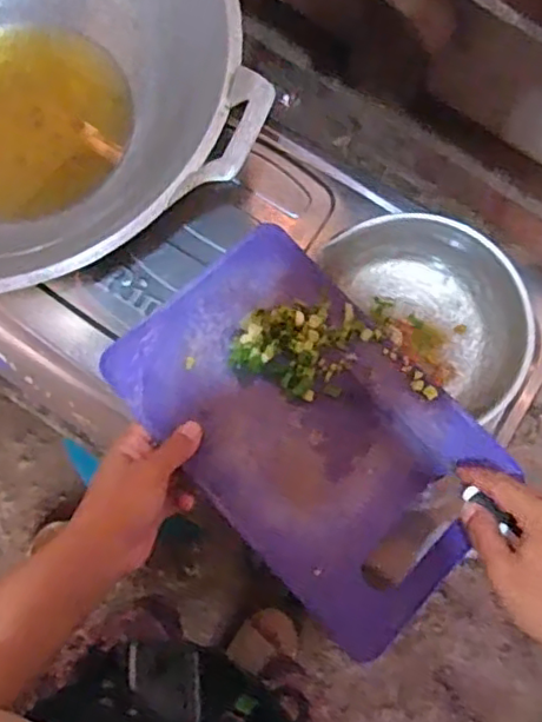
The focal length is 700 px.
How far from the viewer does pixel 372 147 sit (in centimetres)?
133.3

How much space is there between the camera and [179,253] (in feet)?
2.294

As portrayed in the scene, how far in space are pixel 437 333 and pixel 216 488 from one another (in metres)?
0.264

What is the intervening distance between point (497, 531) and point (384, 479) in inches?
3.87

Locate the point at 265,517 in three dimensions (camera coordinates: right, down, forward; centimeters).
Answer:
(-0.5, 10.9, 50.6)

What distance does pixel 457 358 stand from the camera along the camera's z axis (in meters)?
0.642

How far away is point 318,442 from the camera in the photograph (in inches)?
20.93

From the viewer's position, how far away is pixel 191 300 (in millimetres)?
550

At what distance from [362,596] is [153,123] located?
1.449ft

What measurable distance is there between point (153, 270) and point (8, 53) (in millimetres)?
271

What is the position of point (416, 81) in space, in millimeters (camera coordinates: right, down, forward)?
(256, -498, 1221)

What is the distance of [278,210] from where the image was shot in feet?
2.306

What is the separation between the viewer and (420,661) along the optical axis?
1.211m

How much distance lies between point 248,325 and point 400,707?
2.984 feet

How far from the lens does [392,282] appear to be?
2.166 ft

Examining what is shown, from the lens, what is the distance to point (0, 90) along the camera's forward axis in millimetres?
691

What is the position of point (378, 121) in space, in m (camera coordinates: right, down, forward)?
(0.201, -0.455, 1.301)
